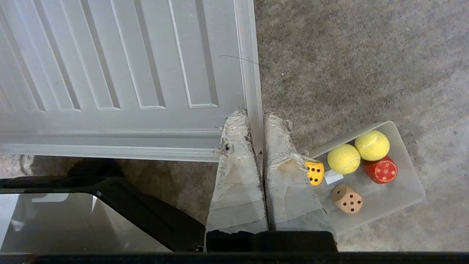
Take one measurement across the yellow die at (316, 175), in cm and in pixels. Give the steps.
Physical size ≈ 5.3 cm
Endpoints: (313, 161), (318, 184)
Size in the image = √((318 - 313)² + (184 - 161)²) = 24 px
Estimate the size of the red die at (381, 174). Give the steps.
Physical size ≈ 5.3 cm
Endpoints: (378, 160), (384, 183)
Size in the image = √((384 - 378)² + (183 - 160)²) = 24 px
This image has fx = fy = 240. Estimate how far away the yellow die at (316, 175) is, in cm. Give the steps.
Distance = focal length × physical size / size in the image = 240 × 5.3 / 24 = 53.0 cm
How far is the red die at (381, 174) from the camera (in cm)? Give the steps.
Distance = focal length × physical size / size in the image = 240 × 5.3 / 24 = 53.0 cm
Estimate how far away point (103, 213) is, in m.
0.329
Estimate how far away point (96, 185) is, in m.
0.347
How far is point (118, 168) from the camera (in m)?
0.588
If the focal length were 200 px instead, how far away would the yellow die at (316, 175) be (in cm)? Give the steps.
Distance = focal length × physical size / size in the image = 200 × 5.3 / 24 = 44.2 cm
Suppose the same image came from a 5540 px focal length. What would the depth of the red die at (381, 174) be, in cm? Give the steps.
Distance = focal length × physical size / size in the image = 5540 × 5.3 / 24 = 1223.4 cm
